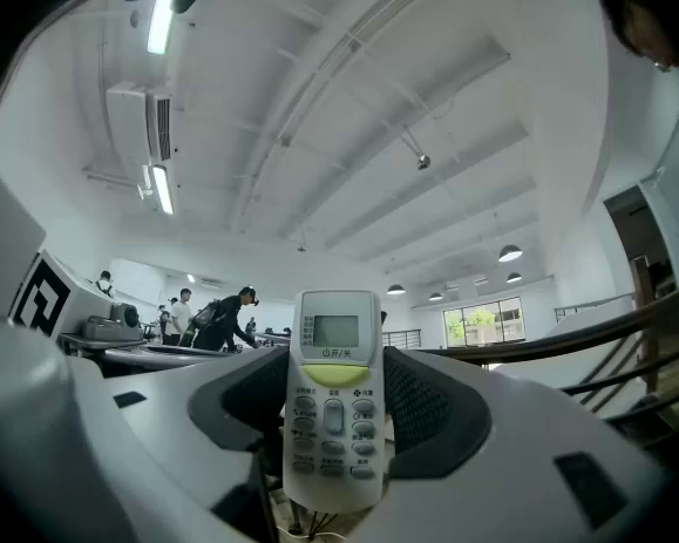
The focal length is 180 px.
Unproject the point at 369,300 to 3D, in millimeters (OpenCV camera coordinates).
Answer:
(17, 17, 100)

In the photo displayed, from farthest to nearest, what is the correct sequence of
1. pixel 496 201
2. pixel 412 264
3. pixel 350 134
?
1. pixel 412 264
2. pixel 496 201
3. pixel 350 134

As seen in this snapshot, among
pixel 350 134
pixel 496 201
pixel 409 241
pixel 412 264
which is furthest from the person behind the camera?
pixel 412 264

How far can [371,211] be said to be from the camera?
147.46 inches

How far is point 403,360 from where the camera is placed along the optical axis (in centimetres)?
7.6

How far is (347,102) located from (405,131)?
2.679 feet

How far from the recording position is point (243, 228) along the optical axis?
3.55m

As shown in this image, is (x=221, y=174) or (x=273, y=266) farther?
(x=273, y=266)

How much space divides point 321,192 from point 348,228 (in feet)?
4.29

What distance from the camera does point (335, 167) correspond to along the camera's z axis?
2.54 meters

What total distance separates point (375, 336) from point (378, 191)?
3.56 m

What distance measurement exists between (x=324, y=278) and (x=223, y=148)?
11.933 ft

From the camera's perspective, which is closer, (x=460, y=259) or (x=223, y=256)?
(x=223, y=256)

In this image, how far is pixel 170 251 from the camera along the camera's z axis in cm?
293.6

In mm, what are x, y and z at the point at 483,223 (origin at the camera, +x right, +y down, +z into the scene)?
(3401, -1092, 3427)

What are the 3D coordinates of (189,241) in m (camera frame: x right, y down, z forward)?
(-3.343, -0.644, 3.205)

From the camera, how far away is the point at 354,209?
362.2 cm

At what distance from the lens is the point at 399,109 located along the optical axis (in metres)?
1.69

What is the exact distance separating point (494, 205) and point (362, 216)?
9.463 feet

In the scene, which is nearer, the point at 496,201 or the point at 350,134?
the point at 350,134

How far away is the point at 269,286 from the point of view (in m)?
4.02

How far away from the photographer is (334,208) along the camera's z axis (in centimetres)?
349.5

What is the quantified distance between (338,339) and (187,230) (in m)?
4.74
